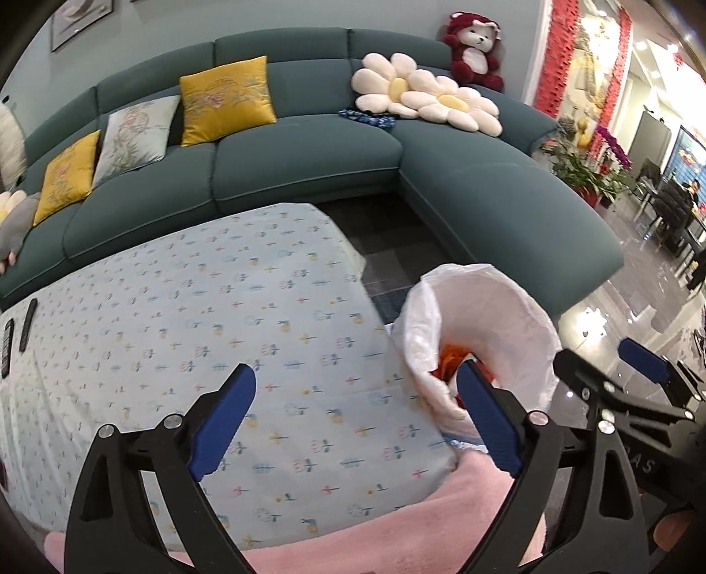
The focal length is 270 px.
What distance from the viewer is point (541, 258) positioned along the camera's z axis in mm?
546

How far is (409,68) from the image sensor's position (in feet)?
3.653

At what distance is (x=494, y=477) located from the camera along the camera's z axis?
19.4cm

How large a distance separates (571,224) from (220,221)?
97.5cm

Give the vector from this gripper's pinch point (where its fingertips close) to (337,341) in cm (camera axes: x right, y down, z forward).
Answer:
(-2.1, 3.5, 21.3)

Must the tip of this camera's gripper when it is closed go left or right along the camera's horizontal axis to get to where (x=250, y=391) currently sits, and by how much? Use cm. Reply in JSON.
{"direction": "left", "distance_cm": 4.5}

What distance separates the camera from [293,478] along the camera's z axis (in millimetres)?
231

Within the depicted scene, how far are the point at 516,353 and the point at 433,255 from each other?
0.741 m

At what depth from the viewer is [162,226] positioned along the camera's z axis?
2.433 ft

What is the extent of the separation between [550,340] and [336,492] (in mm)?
361

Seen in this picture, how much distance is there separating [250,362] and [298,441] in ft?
0.382

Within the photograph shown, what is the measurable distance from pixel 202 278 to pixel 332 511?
0.383 meters

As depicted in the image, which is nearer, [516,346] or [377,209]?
[516,346]

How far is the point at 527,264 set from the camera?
1.811ft

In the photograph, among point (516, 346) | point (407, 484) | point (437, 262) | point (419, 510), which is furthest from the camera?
point (437, 262)

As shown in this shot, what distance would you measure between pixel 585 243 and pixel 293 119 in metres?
1.215

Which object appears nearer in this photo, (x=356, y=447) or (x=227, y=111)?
(x=356, y=447)

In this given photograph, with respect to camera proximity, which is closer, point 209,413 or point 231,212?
point 209,413

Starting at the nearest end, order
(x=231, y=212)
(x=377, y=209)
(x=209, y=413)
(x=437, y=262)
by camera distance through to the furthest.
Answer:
(x=209, y=413) < (x=231, y=212) < (x=437, y=262) < (x=377, y=209)

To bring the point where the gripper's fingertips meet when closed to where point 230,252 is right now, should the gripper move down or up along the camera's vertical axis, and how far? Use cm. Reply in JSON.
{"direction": "up", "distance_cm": 9.5}

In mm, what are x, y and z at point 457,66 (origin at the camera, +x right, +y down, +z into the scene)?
(648, -1381, 1197)

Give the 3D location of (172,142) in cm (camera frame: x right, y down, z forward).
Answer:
(-83.2, -66.1, 90.8)

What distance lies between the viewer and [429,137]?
930mm

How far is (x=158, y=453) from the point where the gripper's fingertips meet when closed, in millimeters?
98

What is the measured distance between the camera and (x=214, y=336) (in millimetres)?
335

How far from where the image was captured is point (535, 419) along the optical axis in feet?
0.218

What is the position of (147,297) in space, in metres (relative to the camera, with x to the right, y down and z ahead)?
(-0.354, 0.018, 0.367)
